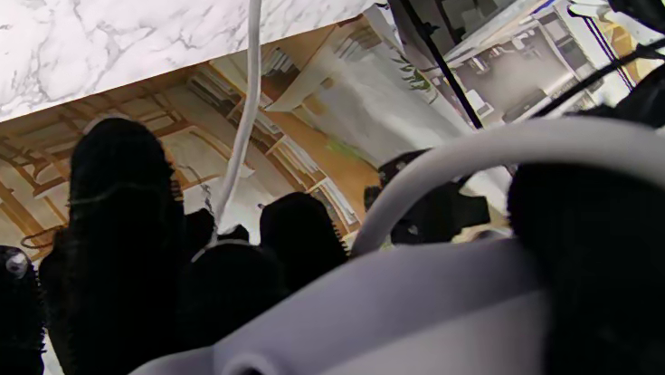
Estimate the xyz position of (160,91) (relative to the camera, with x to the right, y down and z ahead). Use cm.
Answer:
(-34.9, -19.5, 98.0)

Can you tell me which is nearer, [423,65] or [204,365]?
[204,365]

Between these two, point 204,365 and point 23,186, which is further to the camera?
point 23,186

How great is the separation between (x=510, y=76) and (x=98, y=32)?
2.828 meters

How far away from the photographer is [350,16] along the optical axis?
2.845ft

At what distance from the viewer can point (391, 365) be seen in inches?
2.61

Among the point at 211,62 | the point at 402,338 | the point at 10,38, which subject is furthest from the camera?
the point at 211,62

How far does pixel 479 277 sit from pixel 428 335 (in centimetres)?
1.1

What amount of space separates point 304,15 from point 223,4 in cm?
20.5

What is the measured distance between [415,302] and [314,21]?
0.761 metres

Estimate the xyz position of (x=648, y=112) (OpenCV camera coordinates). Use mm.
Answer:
(481, -111, 868)

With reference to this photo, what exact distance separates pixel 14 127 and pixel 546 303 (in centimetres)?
86.6

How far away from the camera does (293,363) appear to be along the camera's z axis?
0.232 ft

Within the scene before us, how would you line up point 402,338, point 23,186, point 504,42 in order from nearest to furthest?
point 402,338 < point 23,186 < point 504,42

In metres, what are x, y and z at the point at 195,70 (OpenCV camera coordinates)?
(-0.305, -0.259, 1.089)

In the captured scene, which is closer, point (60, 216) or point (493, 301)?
point (493, 301)

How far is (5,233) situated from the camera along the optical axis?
614mm

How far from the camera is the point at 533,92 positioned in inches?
118.97

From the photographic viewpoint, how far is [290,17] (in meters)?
0.703

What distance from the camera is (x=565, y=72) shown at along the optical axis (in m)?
3.351

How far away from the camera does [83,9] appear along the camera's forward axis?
38.9cm

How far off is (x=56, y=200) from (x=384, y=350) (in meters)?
0.745

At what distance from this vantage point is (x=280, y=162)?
999mm
